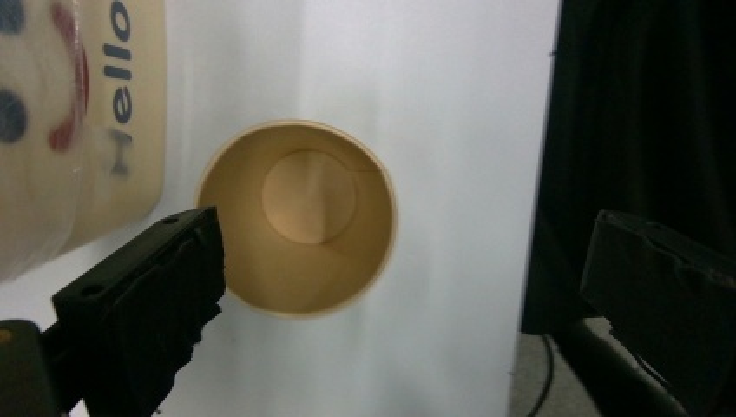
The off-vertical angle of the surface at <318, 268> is 6°.
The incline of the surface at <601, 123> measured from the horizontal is 64°.
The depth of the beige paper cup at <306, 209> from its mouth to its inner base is 8cm.
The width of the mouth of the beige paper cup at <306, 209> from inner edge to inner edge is 7cm.
